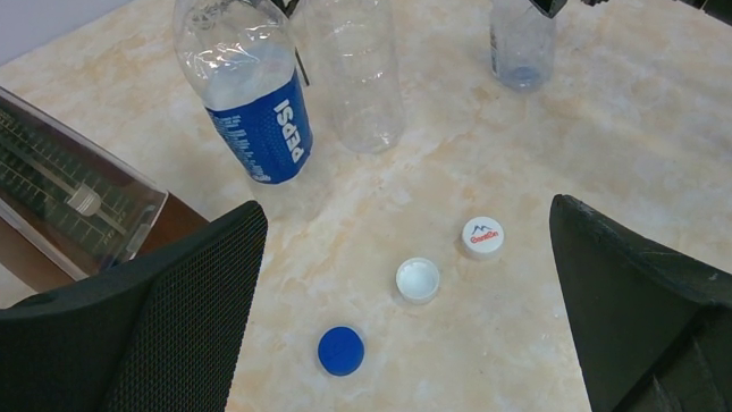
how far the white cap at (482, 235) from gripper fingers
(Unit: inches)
9.1
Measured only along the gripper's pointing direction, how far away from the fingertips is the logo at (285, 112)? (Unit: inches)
5.4
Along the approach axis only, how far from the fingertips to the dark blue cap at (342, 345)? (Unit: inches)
1.1
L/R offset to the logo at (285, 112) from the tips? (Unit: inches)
3.1 to the left
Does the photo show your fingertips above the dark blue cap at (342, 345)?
yes
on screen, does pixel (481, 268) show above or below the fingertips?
below
